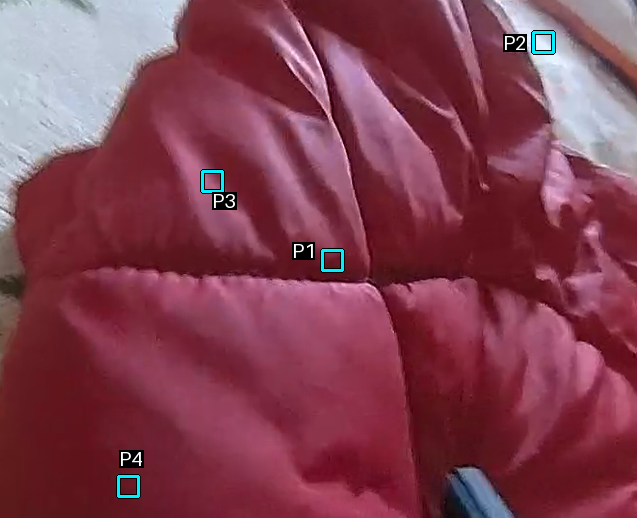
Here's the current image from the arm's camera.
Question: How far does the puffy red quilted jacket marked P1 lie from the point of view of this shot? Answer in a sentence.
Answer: Looking through the camera, the puffy red quilted jacket marked P1 is about 10.6 centimeters away.

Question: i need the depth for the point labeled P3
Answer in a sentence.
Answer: The range from the camera to the point labeled P3 is 10.1 centimeters.

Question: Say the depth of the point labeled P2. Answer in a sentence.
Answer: Along the camera's viewing axis, the point labeled P2 is 84.4 centimeters out.

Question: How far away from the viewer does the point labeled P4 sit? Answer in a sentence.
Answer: In this image, the depth of the point labeled P4 is roughly 6.6 centimeters.

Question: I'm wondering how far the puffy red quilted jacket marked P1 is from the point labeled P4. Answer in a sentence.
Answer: Taking depth into account, the point labeled P4 and the puffy red quilted jacket marked P1 are 5.4 centimeters apart.

